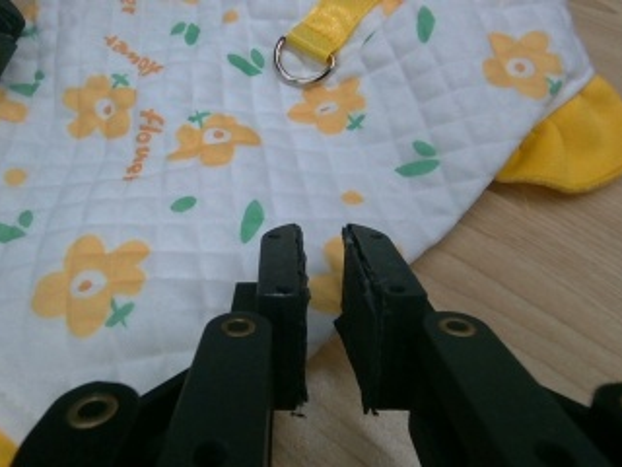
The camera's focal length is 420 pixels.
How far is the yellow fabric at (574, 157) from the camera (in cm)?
13.5
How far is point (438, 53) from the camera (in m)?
0.146
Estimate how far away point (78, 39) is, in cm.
16.4
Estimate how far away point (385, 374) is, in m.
0.074
